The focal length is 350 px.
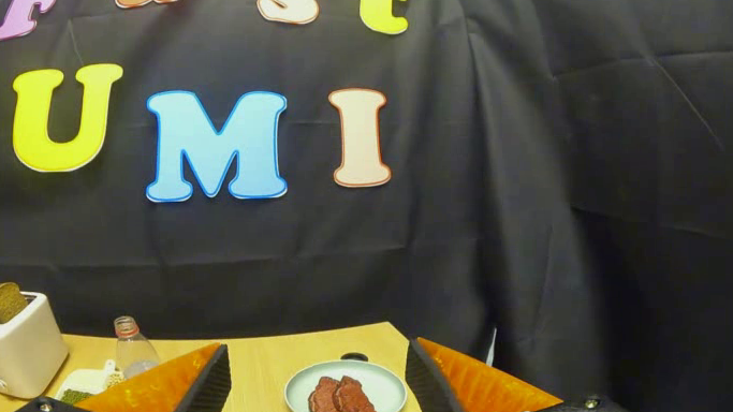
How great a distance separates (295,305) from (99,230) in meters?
0.58

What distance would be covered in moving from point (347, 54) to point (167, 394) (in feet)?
3.40

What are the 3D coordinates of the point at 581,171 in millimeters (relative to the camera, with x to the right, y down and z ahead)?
(552, -96, 749)

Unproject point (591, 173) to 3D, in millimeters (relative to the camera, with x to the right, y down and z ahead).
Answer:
(568, -87, 720)

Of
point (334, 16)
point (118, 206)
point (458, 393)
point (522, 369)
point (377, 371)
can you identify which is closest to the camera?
point (458, 393)

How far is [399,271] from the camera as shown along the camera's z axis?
1008 millimetres

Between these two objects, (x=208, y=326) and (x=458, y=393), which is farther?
(x=208, y=326)

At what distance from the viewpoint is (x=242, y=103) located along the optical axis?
81.8 centimetres

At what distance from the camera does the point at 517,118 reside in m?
0.89

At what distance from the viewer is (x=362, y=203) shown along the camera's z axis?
0.98 meters

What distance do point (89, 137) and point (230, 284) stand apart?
57.8 cm

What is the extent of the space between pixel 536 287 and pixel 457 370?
2.684 ft

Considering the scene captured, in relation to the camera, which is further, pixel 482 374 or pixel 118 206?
pixel 118 206

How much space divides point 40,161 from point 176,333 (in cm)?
64.6

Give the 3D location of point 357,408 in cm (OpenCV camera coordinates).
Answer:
(0.0, 35.8, 45.4)

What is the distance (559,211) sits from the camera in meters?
0.81

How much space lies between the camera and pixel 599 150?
69.4 cm

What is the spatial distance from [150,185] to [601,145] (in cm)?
111.7

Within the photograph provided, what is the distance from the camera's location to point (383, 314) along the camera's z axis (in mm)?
995

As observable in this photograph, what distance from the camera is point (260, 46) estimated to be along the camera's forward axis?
83.1cm

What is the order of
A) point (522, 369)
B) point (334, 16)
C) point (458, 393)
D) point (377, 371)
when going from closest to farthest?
point (458, 393)
point (377, 371)
point (522, 369)
point (334, 16)

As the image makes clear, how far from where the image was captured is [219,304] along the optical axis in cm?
81.6

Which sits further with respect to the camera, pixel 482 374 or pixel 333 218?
pixel 333 218
